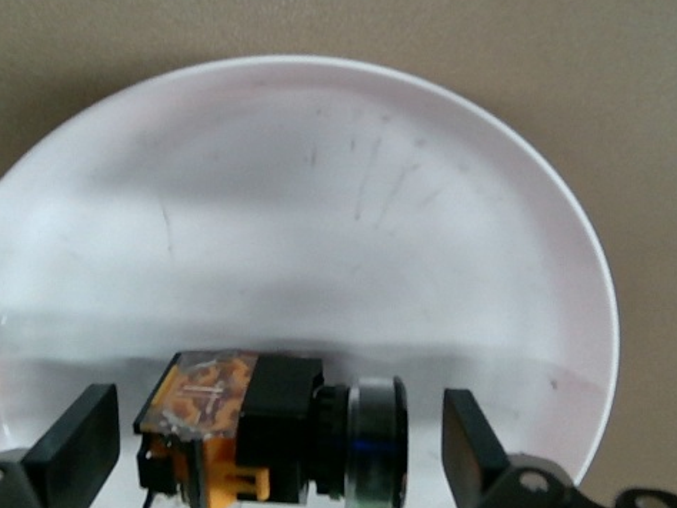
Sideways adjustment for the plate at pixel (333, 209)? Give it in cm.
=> Right: 1.4 cm
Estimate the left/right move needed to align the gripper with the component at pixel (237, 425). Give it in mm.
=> Left: 10 mm
